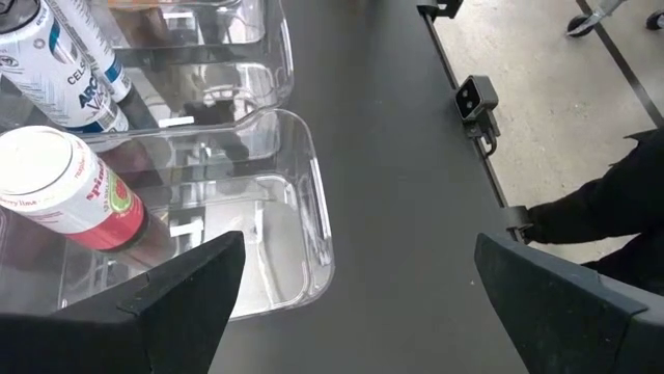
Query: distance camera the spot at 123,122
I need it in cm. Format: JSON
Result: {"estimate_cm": 36.2}
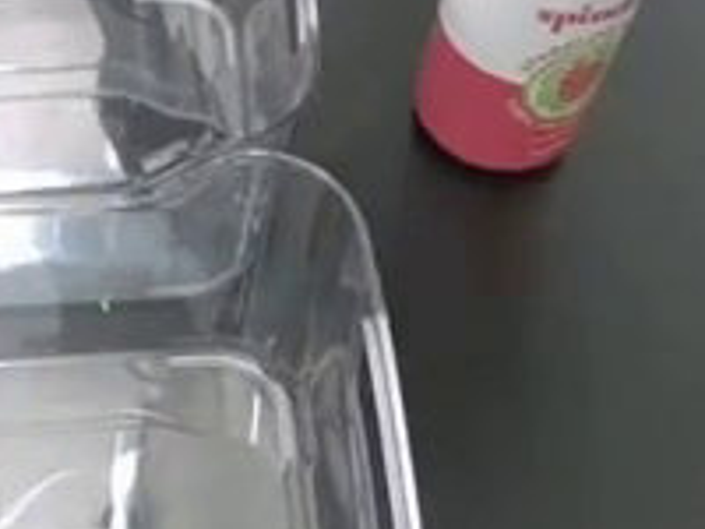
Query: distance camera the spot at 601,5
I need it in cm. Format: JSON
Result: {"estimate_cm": 36.7}
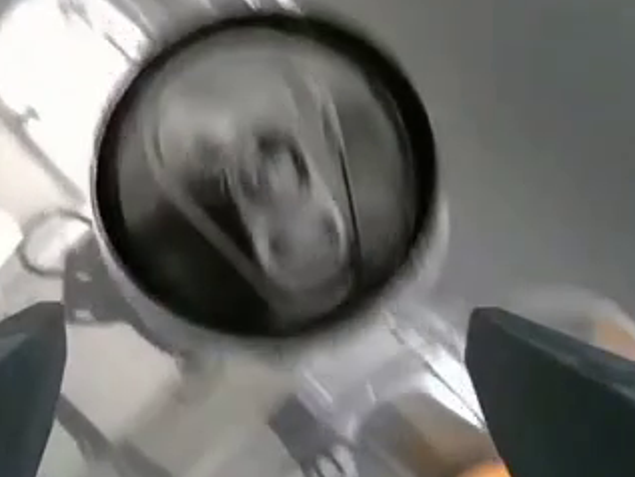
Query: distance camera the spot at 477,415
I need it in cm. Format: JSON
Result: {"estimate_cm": 28.2}
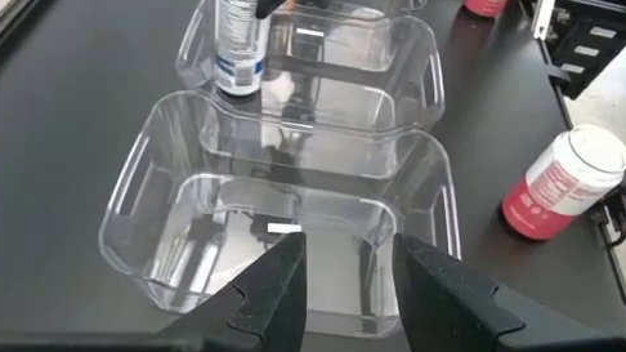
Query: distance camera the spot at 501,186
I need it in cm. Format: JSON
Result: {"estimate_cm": 47.7}
